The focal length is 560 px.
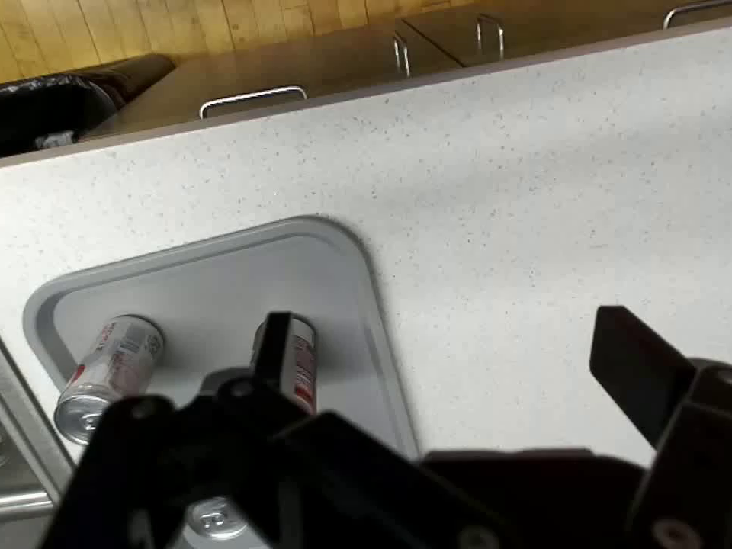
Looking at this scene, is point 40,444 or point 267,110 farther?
point 40,444

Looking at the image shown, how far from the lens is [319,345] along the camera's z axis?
0.51 m

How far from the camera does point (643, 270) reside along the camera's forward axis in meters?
0.50

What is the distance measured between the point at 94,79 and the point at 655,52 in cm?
63.2

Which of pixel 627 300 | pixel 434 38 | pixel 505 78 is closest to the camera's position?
pixel 505 78

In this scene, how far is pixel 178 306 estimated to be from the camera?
1.581ft

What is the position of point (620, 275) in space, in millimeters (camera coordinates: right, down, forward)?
(222, 1, 501)

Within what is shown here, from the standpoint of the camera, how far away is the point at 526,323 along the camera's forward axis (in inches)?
20.39

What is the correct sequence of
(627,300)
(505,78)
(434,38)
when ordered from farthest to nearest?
(434,38) > (627,300) > (505,78)

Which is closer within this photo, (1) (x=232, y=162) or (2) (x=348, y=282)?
(1) (x=232, y=162)

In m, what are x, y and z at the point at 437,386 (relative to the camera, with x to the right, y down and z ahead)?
(0.069, 0.110, 0.549)

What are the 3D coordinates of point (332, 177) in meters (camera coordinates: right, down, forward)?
(-0.027, -0.077, 0.440)

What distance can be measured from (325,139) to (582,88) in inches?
7.62

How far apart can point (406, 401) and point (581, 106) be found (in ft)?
1.01

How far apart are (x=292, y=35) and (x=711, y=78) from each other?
2.856 ft

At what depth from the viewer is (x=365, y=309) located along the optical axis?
491 millimetres

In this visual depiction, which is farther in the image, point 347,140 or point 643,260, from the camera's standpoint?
point 643,260

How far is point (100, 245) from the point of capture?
44.9 centimetres

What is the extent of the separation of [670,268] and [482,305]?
0.16m

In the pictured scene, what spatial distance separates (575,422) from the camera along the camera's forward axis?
57.9 centimetres

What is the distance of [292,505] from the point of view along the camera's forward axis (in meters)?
0.10

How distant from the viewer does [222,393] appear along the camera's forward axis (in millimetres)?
114

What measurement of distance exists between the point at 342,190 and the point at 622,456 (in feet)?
1.38
